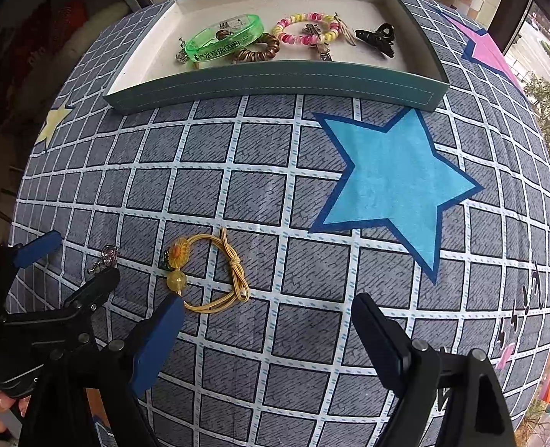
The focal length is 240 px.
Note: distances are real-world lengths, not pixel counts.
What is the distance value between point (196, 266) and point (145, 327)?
0.227ft

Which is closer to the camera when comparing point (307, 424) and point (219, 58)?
point (307, 424)

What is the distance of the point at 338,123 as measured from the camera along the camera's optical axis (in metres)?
0.15

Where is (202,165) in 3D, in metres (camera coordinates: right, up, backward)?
(-0.051, 0.042, -0.159)

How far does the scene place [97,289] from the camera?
0.391 feet

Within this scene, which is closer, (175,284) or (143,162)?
(175,284)

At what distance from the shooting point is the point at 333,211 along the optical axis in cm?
14.1

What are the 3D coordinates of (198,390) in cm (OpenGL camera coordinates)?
(-5.2, -11.5, -12.7)

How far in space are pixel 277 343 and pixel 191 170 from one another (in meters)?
0.13

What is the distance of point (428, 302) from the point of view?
0.394ft

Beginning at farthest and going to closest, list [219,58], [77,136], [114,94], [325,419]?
1. [77,136]
2. [219,58]
3. [114,94]
4. [325,419]

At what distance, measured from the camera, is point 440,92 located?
0.12 metres

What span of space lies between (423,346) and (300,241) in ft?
0.30

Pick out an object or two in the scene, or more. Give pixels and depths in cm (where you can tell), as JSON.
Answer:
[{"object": "soft yellow sunflower cord bracelet", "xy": [212, 273]}, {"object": "teal tray", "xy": [273, 81], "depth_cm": 14.9}, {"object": "pink-and-yellow beaded bracelet", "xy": [308, 28]}]

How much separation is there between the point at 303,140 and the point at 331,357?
0.460 ft

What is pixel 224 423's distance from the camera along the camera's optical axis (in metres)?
0.12

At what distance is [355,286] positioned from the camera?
0.13m

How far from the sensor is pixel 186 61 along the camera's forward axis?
0.19m
